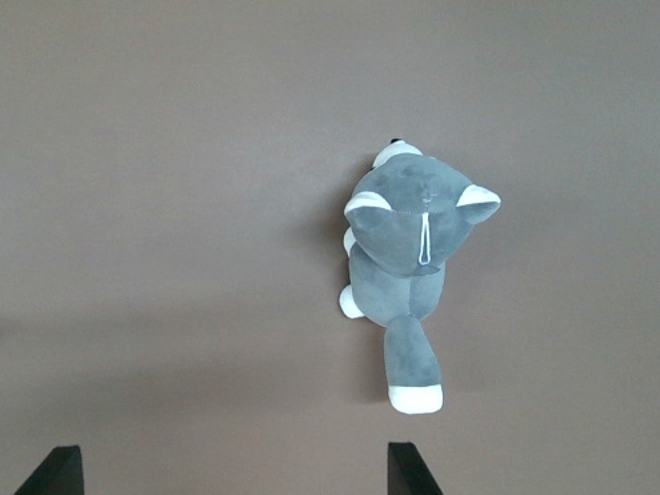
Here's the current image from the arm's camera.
1. What advance is still needed to bring the fingertips level with the puppy plush @ column 414, row 208? Reply in plain English.
It's 11.7 inches.
2. which way to nudge the arm for the puppy plush @ column 414, row 208, left or right
Reply in plain English.
Looks like right.
3. Where is the puppy plush @ column 414, row 208 vertically relative to where my hand is pointing, in the wrist camera image? Reply in plain English.
Approximately 2.9 inches up.
